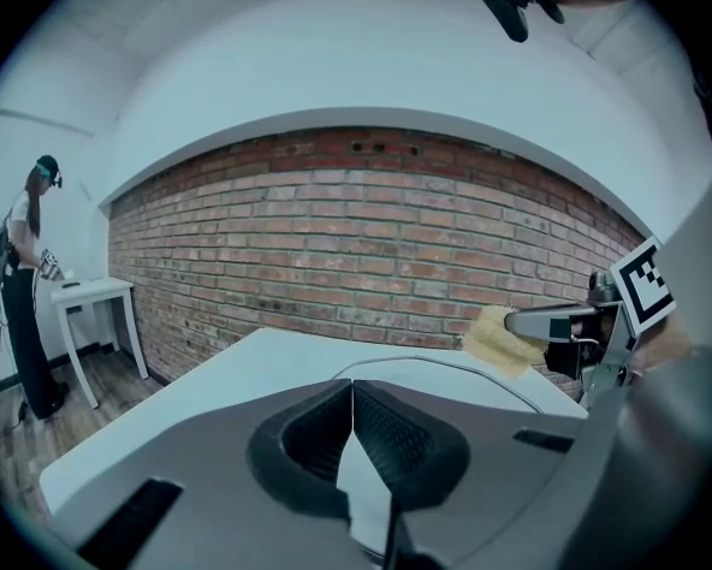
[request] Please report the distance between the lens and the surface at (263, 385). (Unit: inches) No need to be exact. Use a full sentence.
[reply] Looking through the camera, the surface at (263, 385) is about 11 in away.
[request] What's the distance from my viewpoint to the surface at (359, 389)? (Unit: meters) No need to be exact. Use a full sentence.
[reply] Along the camera's viewing axis, the surface at (359, 389) is 0.09 m out.
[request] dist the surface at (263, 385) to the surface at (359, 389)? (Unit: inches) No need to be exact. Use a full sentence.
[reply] From the surface at (263, 385) to the surface at (359, 389) it is 11 in.
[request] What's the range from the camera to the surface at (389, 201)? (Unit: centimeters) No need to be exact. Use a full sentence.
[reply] The surface at (389, 201) is at a depth of 55 cm.
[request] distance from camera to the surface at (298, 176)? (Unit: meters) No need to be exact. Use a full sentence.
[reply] The surface at (298, 176) appears at a camera distance of 0.57 m.
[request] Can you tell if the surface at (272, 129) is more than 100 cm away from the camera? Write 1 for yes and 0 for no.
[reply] 0
